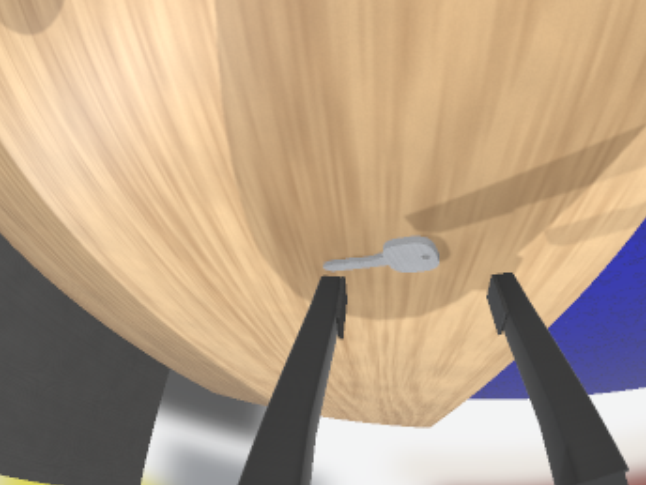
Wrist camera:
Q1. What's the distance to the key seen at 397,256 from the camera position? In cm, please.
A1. Approximately 16.0 centimetres.

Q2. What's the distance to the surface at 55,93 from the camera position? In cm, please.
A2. Approximately 12.4 centimetres.

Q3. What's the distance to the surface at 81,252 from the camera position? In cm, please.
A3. Approximately 27.2 centimetres.

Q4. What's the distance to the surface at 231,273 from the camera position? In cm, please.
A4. Approximately 22.1 centimetres.

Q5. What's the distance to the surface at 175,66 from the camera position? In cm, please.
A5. Approximately 10.4 centimetres.

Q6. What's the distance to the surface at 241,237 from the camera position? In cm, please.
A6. Approximately 18.2 centimetres.

